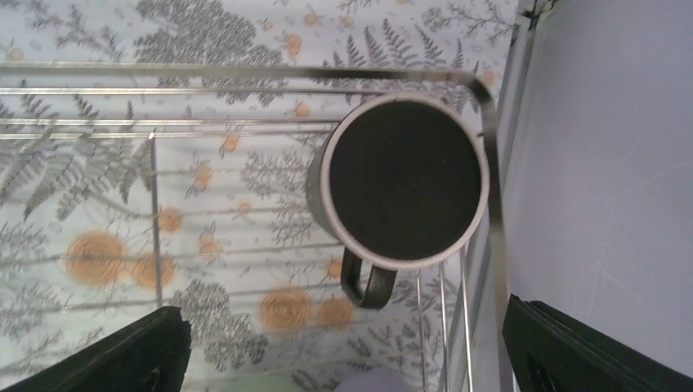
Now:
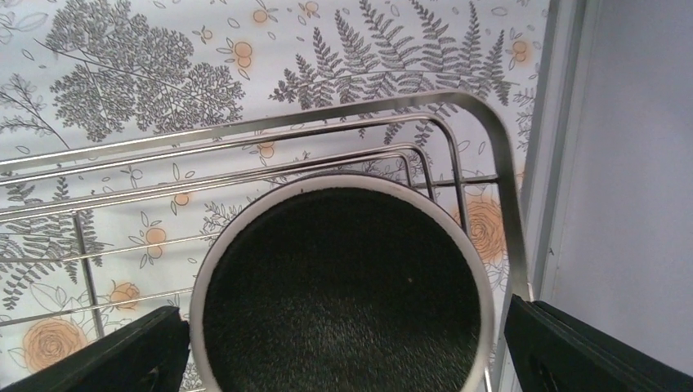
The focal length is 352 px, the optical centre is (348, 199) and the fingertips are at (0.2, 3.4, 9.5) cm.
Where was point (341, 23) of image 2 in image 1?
[368, 35]
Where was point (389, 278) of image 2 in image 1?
[432, 158]
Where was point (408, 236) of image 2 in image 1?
[445, 134]
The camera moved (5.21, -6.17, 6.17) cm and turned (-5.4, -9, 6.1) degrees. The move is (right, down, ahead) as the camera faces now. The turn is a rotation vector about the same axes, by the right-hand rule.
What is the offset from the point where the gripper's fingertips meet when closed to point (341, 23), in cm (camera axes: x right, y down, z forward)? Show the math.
Same point in image 1: (368, 35)
Lens distortion: small
Without the rotation = (368, 35) rotated by (5.4, 9, -6.1) degrees = (406, -15)
Shift in x = 406 − 341 = 65 px
Pixels from centre = 406 − 348 = 58 px
Depth = (focal length × move right − pixels from centre × move ahead) / shift = (352 × 5.21 − 58 × 6.17) / 65 = (1833.92 − 357.86) / 65 = 1476.06 / 65 = 22.7 cm
Right of the camera = (x − centre x) × depth / focal length = (341 − 348) × 22.7 / 352 = -0.5 cm
Down from the camera = (y − centre y) × depth / focal length = (23 − 199) × 22.7 / 352 = -11.3 cm
Offset = (right, down, depth) − fingertips = (-0.5, -11.3, 22.7) − (0.2, 3.4, 9.5) = (-0.7, -14.7, 13.2) cm
Is that point where the fingertips would close? no
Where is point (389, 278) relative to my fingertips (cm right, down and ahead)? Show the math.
Same point in image 1: (432, 158)
Lens distortion: small
Without the rotation = (432, 158) rotated by (5.4, 9, -6.1) degrees = (488, 108)
Shift in y = 108 − 278 = -170 px
Pixels from centre = 108 − 199 = -91 px
Depth = (focal length × move down − pixels from centre × move ahead) / shift = (352 × (-6.17) − (-91) × 6.17) / (-170) = (-2171.84 − (-561.47)) / (-170) = -1610.37 / (-170) = 9.5 cm
Right of the camera = (x − centre x) × depth / focal length = (389 − 348) × 9.5 / 352 = 1.1 cm
Down from the camera = (y − centre y) × depth / focal length = (278 − 199) × 9.5 / 352 = 2.1 cm
Offset = (right, down, depth) − fingertips = (1.1, 2.1, 9.5) − (0.2, 3.4, 9.5) = (0.9, -1.3, 0.0) cm
Is that point where the fingertips would close? maybe
